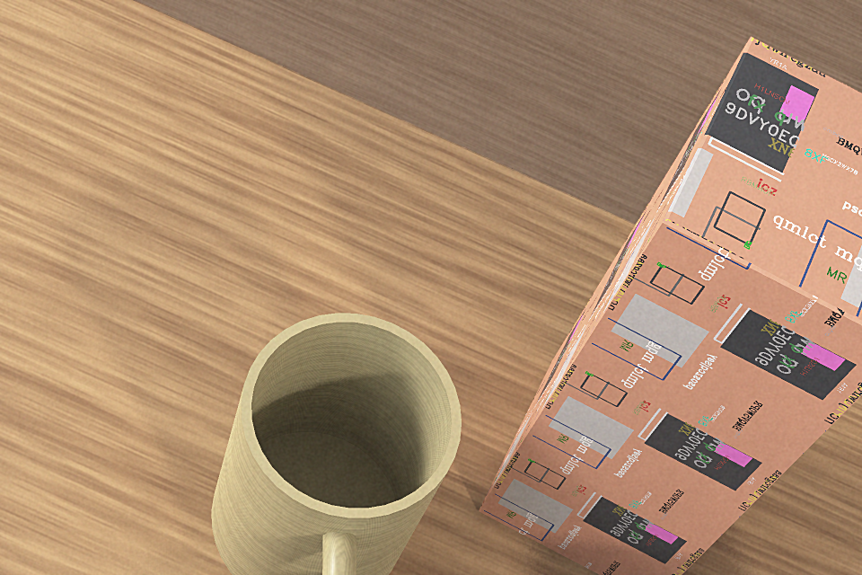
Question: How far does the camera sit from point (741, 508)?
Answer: 53.5 centimetres

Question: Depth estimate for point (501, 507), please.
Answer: 60.4 centimetres

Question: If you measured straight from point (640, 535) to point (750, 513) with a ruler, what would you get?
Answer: 7.5 centimetres

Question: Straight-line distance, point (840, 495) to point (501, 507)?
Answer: 13.1 centimetres

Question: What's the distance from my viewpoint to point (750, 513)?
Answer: 63.6 centimetres

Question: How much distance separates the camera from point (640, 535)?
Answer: 57.6 centimetres

